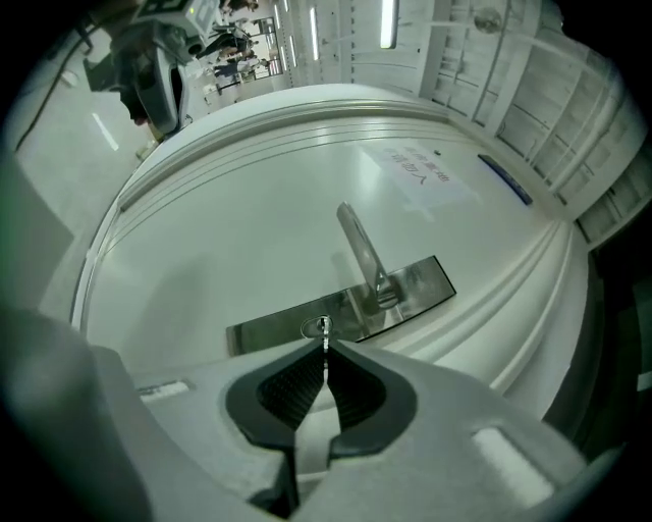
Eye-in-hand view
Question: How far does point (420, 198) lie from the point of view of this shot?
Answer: About 277 millimetres from the camera.

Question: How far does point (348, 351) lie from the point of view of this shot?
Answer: About 85 millimetres from the camera.

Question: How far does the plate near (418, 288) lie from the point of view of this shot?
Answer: About 191 millimetres from the camera.

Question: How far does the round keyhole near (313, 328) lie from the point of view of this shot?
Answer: About 173 millimetres from the camera.

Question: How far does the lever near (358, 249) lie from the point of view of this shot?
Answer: About 164 millimetres from the camera.

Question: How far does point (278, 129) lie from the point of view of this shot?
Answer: About 507 millimetres from the camera.

